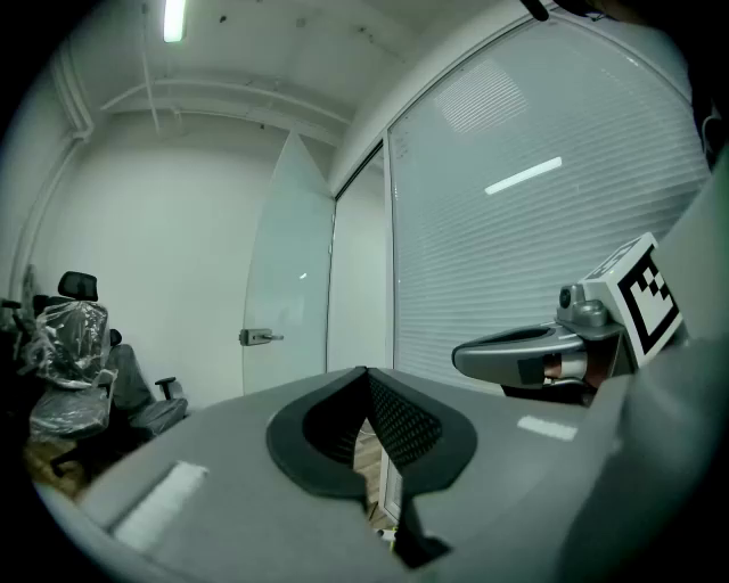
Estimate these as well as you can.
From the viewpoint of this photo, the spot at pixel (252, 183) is 128.9 centimeters away.
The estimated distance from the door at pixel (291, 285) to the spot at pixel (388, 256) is 56.6 centimeters.
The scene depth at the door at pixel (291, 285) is 92.3 centimeters.
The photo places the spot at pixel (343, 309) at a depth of 120.8 centimeters.
